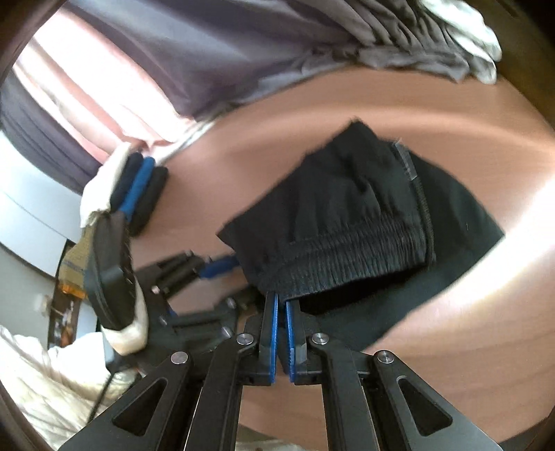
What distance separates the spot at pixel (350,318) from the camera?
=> Estimated at 5 in.
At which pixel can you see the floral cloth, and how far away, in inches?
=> I can't see the floral cloth here.
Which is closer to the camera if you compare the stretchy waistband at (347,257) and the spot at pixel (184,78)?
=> That would be the stretchy waistband at (347,257).
